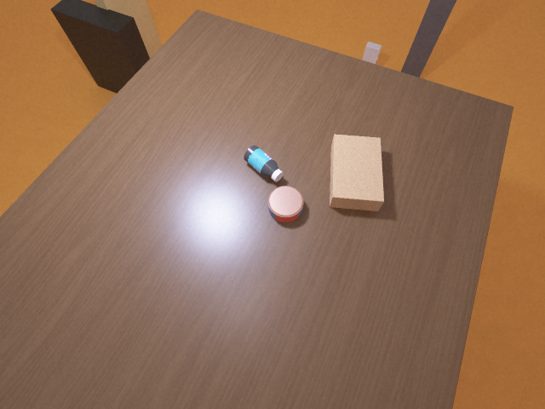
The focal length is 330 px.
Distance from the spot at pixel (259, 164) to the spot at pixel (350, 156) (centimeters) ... 22.6
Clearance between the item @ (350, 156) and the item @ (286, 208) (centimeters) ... 6.5
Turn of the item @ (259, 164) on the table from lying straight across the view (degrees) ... 45
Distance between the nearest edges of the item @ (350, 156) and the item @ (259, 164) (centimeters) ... 12.0
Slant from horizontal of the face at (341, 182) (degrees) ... 0
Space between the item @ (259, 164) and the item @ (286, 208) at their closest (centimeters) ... 2.3
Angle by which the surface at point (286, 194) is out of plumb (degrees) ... 90
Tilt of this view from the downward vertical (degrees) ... 27
